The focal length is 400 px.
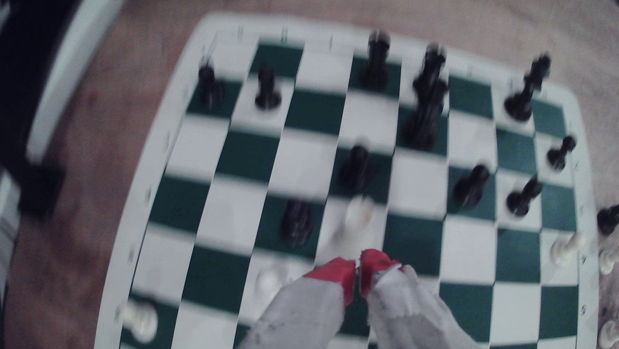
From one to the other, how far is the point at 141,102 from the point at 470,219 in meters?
0.243

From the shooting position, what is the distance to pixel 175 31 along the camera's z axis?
29.7cm

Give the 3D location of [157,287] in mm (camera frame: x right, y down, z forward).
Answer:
(-93, 67, 217)

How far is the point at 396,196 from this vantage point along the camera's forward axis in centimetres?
23.8

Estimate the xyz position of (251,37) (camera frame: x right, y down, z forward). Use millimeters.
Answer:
(-46, -107, 292)

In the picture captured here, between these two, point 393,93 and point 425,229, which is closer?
point 425,229

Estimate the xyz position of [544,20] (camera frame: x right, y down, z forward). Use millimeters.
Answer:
(239, -162, 312)

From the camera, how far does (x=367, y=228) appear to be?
23.1 cm

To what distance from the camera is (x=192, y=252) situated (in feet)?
0.742

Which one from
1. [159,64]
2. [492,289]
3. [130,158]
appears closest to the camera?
[492,289]

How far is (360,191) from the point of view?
24.0 cm

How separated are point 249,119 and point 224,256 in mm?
91

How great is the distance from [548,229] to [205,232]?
0.226 meters

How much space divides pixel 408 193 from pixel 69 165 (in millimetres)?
247

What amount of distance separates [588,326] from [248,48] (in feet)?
1.084

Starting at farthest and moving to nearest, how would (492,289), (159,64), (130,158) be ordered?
(159,64) → (130,158) → (492,289)

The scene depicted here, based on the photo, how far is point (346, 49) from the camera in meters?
0.286

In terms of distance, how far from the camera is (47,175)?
23.6 centimetres

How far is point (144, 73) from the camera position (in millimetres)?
278

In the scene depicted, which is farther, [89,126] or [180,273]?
[89,126]

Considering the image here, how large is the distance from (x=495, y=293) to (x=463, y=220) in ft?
0.170

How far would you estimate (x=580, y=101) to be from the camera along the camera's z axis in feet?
0.881

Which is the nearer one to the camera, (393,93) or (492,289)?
(492,289)
